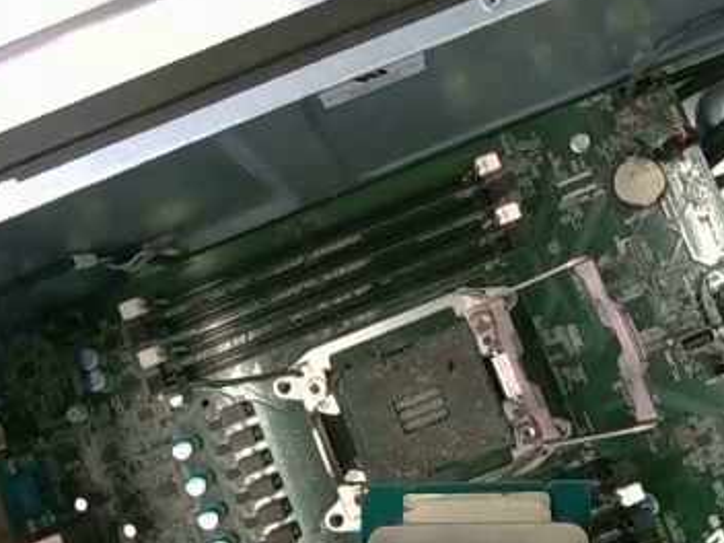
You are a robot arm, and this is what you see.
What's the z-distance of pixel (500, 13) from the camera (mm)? 179 millimeters
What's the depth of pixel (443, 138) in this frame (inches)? 12.4 inches
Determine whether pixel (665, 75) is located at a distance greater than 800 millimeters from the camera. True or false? false
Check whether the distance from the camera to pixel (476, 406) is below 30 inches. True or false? true
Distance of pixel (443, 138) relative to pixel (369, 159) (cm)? 3.5 centimeters
